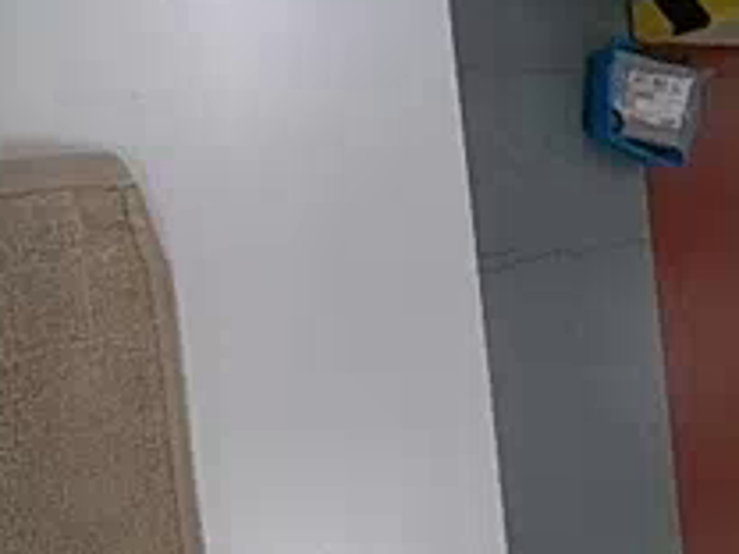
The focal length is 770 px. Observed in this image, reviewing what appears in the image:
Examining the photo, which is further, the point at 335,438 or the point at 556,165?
the point at 556,165

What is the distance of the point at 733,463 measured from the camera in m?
2.274

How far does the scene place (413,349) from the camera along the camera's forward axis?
1.249 feet

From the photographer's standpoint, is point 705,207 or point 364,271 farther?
point 705,207

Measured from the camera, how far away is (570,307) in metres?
1.802

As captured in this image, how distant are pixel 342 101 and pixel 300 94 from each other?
0.075 feet

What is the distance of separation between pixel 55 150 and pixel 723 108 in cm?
232.0

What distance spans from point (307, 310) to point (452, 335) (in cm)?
8.8

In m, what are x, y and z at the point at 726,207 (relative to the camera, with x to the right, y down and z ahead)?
(0.961, -0.190, 2.285)

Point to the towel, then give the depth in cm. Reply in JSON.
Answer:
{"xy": [26, 378], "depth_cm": 25.2}

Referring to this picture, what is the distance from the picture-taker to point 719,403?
2.234 meters

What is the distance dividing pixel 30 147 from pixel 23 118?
0.41 inches

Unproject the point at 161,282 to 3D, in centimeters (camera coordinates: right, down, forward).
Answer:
(-8.0, 0.2, 28.7)

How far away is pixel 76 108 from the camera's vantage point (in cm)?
27.9

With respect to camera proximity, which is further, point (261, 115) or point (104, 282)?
point (261, 115)

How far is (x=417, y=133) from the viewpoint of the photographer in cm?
38.6

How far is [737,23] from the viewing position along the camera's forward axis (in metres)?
2.098

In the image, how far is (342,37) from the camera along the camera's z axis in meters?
0.360
